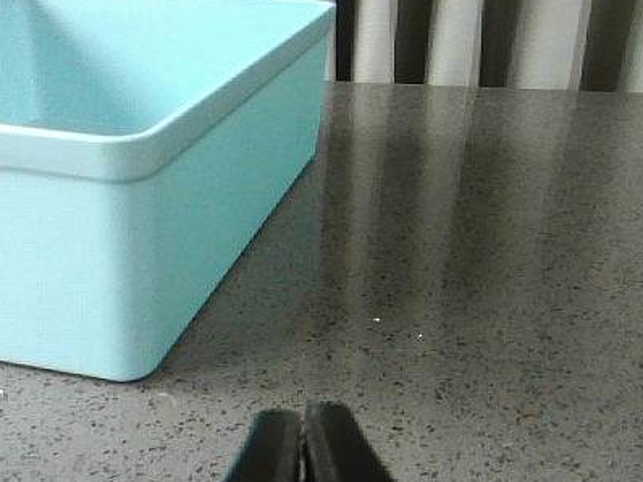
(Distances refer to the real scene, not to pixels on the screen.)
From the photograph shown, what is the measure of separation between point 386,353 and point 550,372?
0.219 feet

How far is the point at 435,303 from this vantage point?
37.2cm

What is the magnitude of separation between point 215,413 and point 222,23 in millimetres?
332

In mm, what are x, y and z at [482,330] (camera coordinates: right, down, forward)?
(71, 40, 350)

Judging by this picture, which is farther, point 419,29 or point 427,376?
point 419,29

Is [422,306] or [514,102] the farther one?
[514,102]

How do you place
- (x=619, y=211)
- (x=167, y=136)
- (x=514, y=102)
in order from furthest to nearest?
1. (x=514, y=102)
2. (x=619, y=211)
3. (x=167, y=136)

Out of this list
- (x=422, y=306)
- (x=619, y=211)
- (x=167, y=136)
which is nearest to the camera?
(x=167, y=136)

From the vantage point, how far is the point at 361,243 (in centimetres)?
43.0

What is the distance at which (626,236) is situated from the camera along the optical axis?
442mm

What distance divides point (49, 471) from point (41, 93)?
15.75 inches

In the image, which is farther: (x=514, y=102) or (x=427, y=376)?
(x=514, y=102)

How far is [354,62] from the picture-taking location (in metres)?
0.761

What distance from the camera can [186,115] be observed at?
0.960 ft

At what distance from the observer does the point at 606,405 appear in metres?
0.304

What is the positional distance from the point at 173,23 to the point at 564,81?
0.379 m

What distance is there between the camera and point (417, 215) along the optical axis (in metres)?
0.467

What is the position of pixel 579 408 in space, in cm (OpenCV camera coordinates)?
(9.8, 6.4, 30.1)

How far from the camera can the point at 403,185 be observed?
1.682 feet

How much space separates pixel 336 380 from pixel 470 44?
0.504m

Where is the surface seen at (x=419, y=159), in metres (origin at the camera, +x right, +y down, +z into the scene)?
(0.069, -0.057, 0.559)

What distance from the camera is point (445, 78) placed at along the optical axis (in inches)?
29.60

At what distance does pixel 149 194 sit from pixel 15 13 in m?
0.360
